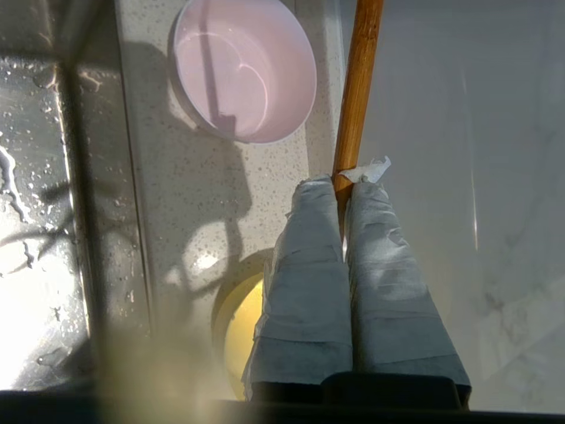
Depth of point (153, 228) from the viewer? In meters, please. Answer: around 0.298 m
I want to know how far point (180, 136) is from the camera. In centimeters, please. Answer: around 30.8 cm
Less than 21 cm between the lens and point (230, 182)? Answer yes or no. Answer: no
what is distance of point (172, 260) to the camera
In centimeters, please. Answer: around 30.3 cm
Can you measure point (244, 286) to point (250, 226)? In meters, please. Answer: around 0.053 m
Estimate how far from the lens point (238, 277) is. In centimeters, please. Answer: around 33.3 cm
